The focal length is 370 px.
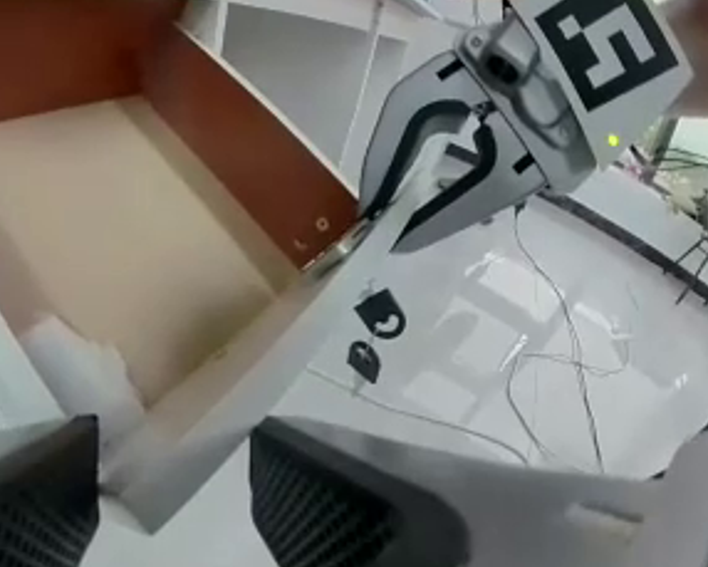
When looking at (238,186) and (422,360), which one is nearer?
(238,186)

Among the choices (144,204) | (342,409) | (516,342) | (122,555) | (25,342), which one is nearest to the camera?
(25,342)

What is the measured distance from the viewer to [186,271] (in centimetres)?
28.6

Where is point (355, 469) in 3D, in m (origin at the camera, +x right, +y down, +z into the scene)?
(0.002, 0.036, 0.074)

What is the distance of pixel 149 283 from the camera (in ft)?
0.834

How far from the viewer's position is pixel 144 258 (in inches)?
10.26

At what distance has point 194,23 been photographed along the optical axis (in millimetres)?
298

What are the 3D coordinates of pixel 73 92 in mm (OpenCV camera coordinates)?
(-254, -188, 257)

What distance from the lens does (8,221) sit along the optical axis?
0.182m

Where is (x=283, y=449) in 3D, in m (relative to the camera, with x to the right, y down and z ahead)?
(-0.014, 0.040, 0.087)

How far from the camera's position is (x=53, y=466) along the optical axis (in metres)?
0.060

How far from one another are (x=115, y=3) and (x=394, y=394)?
2.934 ft

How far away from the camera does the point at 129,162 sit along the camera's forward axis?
0.959 feet

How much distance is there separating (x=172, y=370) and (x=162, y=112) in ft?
0.949

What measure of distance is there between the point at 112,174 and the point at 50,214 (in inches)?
3.06

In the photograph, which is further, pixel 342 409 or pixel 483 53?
pixel 342 409

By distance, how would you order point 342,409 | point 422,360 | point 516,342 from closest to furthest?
point 342,409 → point 422,360 → point 516,342

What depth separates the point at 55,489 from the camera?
61mm

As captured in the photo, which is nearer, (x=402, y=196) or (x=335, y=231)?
(x=402, y=196)

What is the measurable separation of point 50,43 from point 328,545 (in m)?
0.365

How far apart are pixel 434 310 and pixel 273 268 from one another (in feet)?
2.936

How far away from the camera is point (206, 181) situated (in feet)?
1.164

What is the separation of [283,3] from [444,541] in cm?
52.2
